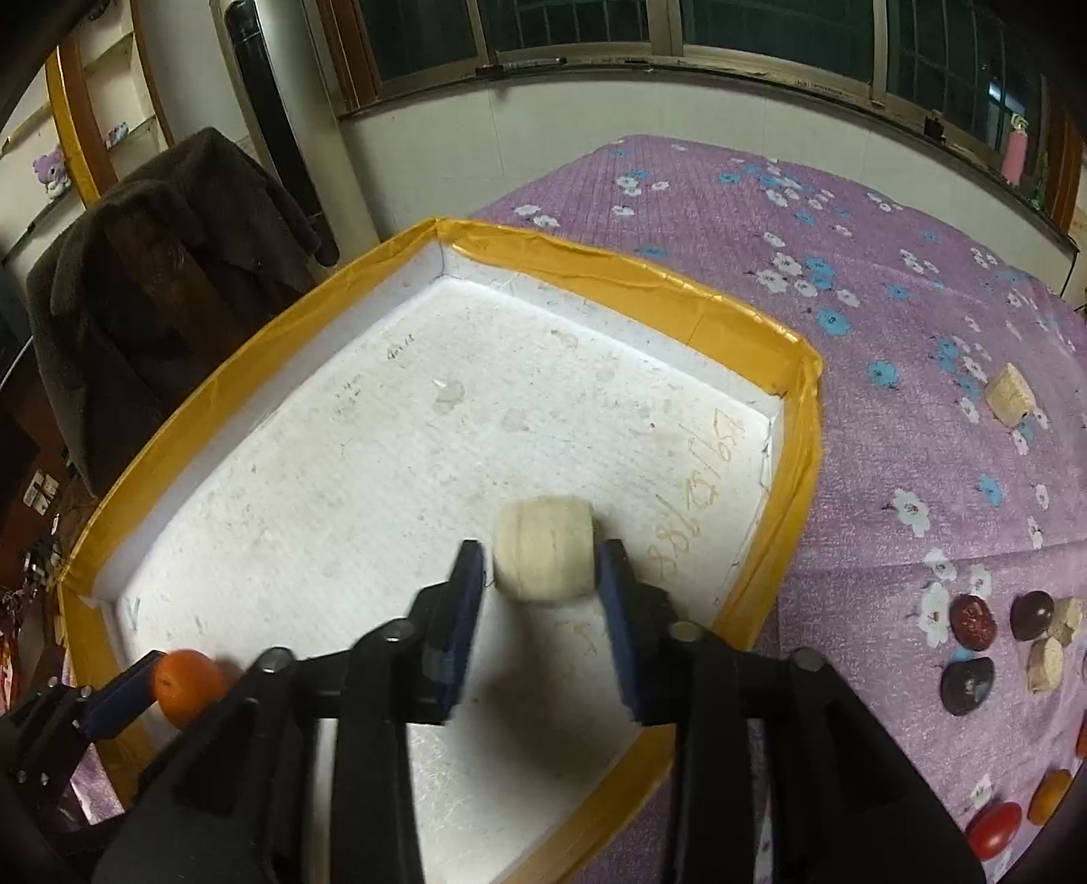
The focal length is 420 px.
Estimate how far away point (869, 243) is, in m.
0.253
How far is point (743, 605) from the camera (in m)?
0.093
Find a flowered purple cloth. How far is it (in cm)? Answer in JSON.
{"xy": [787, 234], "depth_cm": 25.5}
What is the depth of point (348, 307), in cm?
19.7
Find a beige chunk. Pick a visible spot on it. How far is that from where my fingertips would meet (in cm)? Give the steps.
Where the fingertips would meet: pixel (542, 564), depth ≈ 12.9 cm
Beige chunk: pixel (541, 535), depth ≈ 11.2 cm
Forward = object depth - fingertip depth = 11.2 - 12.9 = -1.7 cm
Right of the fingertips ≈ 0.0 cm
Down from the fingertips ≈ -1.3 cm
Distance = √(forward² + right² + down²) = √((-1.7)² + 0.0² + (-1.3)²) = 2.1 cm
